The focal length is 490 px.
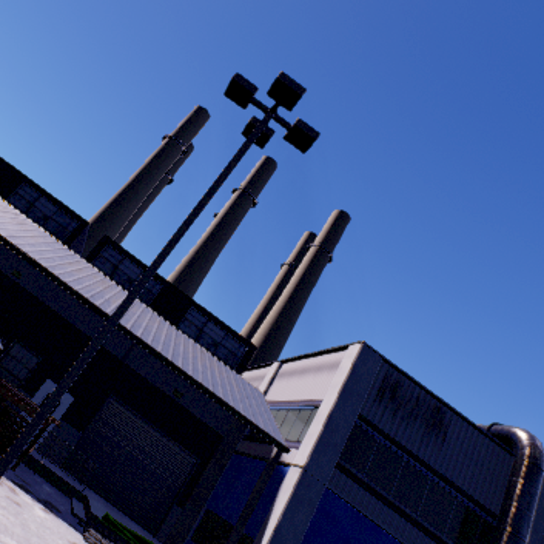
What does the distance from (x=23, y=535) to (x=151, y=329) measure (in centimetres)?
1096

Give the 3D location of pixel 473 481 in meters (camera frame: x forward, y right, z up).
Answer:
(20.22, 7.15, -7.45)

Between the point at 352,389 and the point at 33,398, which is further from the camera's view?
the point at 33,398

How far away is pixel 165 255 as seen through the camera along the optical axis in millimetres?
9484

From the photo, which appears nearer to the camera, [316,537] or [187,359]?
[316,537]

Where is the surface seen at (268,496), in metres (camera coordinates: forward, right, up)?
(18.95, -0.27, -7.92)

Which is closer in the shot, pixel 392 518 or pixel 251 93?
pixel 251 93

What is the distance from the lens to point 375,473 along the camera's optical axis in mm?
18942

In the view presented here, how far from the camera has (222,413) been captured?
966 inches

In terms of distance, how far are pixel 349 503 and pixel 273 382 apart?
352 inches

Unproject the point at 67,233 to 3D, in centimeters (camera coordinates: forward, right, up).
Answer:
(2669, -1169, 220)

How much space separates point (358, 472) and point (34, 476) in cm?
1133

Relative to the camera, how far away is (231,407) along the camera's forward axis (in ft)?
60.9

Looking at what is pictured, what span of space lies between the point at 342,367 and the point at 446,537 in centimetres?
645

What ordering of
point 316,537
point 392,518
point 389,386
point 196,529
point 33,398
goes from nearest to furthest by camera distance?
1. point 316,537
2. point 392,518
3. point 389,386
4. point 33,398
5. point 196,529

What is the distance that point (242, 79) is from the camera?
1094 centimetres

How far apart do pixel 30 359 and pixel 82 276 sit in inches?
202

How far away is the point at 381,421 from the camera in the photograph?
1942 centimetres

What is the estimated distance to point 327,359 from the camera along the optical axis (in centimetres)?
2218

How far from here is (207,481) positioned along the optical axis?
919 inches

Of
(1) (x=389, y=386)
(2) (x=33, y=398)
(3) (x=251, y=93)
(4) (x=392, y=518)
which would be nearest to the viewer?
(3) (x=251, y=93)

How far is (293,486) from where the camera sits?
57.1ft

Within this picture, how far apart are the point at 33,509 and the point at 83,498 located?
6.53m
